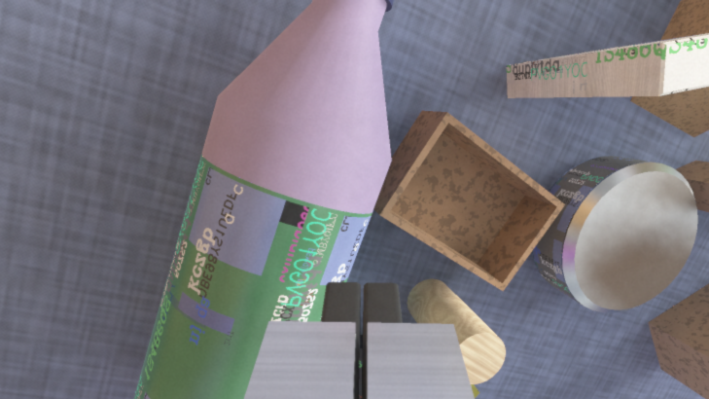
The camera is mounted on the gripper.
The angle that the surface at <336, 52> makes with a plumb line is 63°.
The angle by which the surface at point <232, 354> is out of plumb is 81°.
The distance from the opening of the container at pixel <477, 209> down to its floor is 27 mm.
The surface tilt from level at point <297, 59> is 41°.
